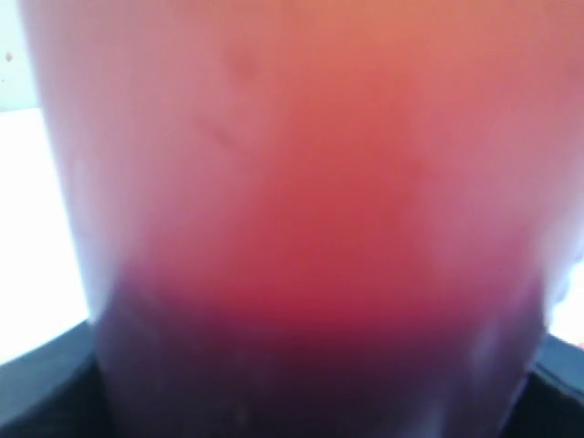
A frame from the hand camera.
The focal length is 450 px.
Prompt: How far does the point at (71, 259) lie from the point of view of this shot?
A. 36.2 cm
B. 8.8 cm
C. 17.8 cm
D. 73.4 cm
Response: C. 17.8 cm

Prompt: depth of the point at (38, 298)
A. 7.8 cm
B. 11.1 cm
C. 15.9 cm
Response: C. 15.9 cm

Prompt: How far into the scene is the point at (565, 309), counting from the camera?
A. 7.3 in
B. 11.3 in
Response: A. 7.3 in

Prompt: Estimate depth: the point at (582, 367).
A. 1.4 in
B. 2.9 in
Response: B. 2.9 in

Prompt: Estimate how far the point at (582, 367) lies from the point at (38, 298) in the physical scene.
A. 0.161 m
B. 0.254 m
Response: A. 0.161 m

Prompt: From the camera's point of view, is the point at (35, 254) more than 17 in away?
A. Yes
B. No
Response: B. No

